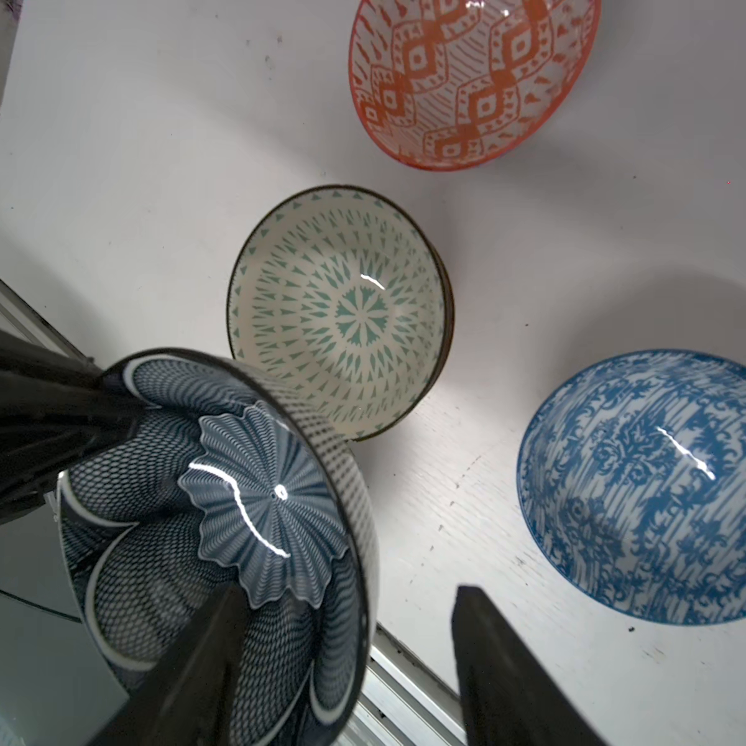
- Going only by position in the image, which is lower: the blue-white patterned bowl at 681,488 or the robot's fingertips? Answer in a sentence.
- The robot's fingertips are lower in the image.
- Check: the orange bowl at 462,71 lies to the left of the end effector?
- No.
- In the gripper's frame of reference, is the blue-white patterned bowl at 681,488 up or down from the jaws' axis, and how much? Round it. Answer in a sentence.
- Shift 6 cm down.
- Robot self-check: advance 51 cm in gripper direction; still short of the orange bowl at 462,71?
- No.
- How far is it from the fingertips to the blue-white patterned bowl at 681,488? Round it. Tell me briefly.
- About 22 cm.
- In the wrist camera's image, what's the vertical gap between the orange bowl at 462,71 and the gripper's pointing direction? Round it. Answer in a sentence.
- Jog 13 cm up.
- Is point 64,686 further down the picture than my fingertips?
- Yes.
